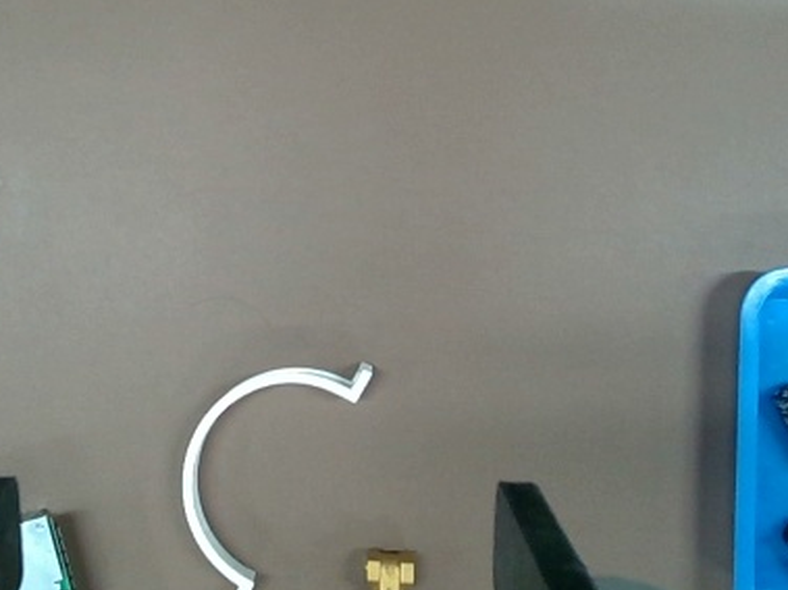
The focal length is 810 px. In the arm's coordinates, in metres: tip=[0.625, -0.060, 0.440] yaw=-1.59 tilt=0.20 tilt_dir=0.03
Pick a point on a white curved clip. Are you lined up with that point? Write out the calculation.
White curved clip: pixel (331, 383)
Where the gripper would land: (303, 369)
Offset right in the image ≈ 0.020 m
Offset up in the image ≈ -0.010 m
Image right, in the arm's axes = (cos(yaw), sin(yaw)) = (cos(-1.59), sin(-1.59)) = (-0.019, -1.000)
Image up, in the arm's axes = (-sin(yaw), cos(yaw)) = (1.000, -0.019)
Move = offset right · image right + offset up · image up = 0.020 · (-0.019, -1.000) + (-0.010) · (1.000, -0.019) = (-0.010, -0.020) m
New position = tip + move = (0.625, -0.060) + (-0.010, -0.020) = (0.615, -0.080) m
Distance to move = √((-0.010)² + (-0.020)²) = 0.022 m
Lined up (within 0.02 m)? 0.022 ≥ 0.02, so no
